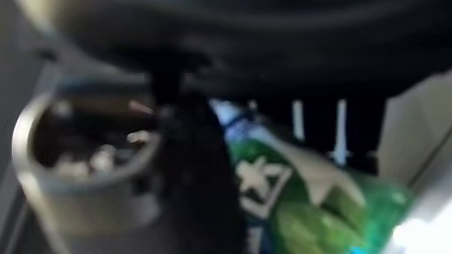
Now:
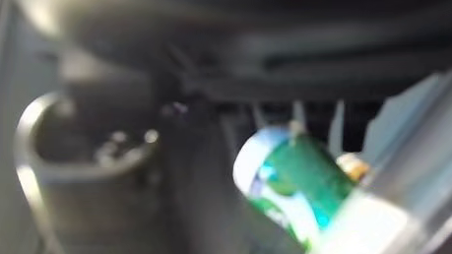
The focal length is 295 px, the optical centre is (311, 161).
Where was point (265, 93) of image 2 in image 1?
on the gripper
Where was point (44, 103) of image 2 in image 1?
on the gripper
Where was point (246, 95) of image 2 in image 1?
on the gripper
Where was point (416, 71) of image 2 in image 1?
on the gripper
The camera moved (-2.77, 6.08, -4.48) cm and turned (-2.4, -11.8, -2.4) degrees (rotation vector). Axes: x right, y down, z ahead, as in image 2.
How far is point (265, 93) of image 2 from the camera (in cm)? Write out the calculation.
Same point in image 1: it moves with the camera, so can't triangulate
Estimated depth ≈ 6.6 cm
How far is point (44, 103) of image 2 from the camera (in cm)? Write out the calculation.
Same point in image 1: it moves with the camera, so can't triangulate
Estimated depth ≈ 6.0 cm
